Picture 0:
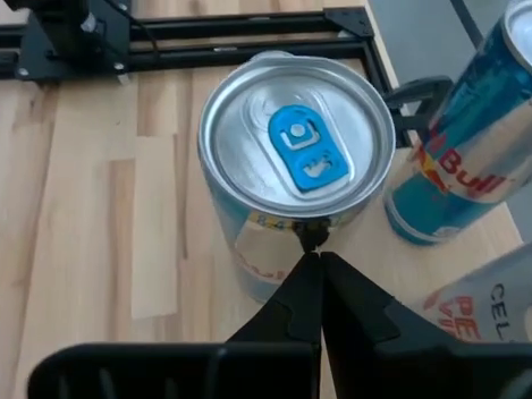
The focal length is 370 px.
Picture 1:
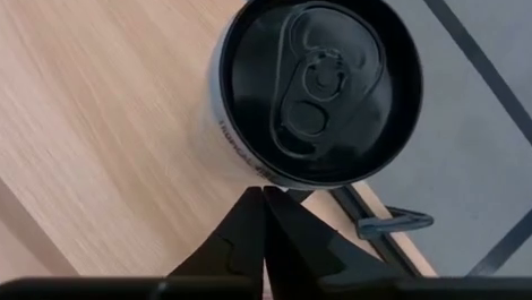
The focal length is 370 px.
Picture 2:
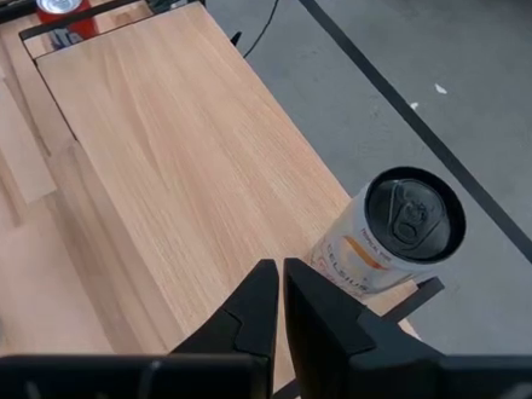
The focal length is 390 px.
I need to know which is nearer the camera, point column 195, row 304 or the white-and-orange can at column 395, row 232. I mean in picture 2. the white-and-orange can at column 395, row 232
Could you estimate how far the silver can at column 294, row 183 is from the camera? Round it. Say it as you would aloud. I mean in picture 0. four inches
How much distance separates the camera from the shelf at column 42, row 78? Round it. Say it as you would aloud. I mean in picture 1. nine inches
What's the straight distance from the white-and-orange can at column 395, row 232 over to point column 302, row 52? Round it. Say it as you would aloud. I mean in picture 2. sixty-eight inches
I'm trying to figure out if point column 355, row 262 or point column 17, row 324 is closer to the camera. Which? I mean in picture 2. point column 355, row 262
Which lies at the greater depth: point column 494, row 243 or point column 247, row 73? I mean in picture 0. point column 494, row 243
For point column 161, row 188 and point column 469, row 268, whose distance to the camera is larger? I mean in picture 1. point column 469, row 268
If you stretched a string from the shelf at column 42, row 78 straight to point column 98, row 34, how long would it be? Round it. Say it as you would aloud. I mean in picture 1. two inches
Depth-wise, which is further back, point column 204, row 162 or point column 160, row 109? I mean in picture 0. point column 160, row 109
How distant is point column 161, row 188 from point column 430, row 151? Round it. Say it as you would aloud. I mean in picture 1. fifty-four inches
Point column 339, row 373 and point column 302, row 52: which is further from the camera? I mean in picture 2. point column 302, row 52
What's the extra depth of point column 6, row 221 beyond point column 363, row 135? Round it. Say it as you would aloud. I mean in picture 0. eleven inches
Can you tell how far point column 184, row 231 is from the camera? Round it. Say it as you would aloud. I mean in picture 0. fifteen inches
